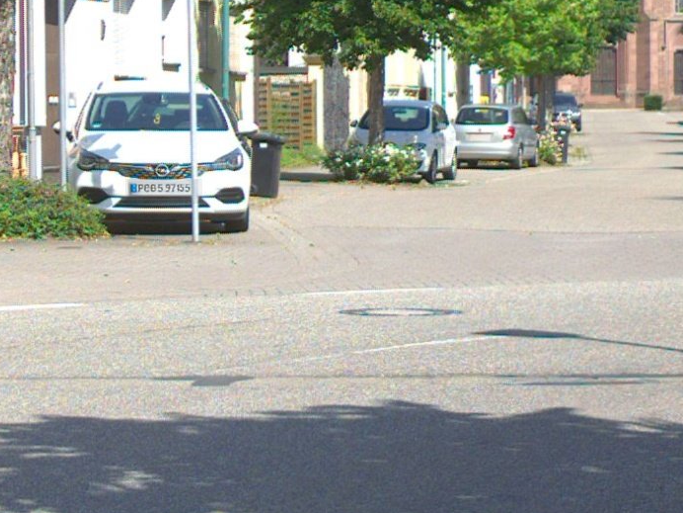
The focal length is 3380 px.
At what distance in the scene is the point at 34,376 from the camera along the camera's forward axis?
17.2 meters

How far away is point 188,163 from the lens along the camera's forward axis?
32.0 meters

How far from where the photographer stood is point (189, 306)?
2184 cm

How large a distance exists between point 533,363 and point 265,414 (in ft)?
9.62

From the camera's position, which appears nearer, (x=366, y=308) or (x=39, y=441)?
(x=39, y=441)

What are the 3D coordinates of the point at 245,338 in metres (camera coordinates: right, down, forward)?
(-0.55, 0.47, 19.41)

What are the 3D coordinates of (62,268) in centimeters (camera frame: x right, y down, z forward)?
(-213, 9, 2585)

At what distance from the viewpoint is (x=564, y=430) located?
14639 mm

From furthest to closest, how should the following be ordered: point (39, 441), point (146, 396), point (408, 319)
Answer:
point (408, 319)
point (146, 396)
point (39, 441)

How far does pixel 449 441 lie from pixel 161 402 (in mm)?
2077

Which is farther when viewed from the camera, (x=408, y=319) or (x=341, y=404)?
(x=408, y=319)

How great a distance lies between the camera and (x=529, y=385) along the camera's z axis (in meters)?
16.8

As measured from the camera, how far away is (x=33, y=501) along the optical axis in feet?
40.2

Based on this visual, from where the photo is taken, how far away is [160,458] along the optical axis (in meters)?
13.5

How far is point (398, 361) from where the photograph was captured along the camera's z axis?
17.9m

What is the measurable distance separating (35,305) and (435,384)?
17.8 feet

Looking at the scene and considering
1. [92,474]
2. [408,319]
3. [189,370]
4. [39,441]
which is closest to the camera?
[92,474]

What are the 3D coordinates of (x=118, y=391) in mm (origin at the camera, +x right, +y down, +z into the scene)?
(-1090, 657, 16536)

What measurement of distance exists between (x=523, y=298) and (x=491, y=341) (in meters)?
3.30

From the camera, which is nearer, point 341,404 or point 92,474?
point 92,474

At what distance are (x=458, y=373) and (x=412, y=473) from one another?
414 centimetres

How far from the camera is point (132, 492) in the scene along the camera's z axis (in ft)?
41.1

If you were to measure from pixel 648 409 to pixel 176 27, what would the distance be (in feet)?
140
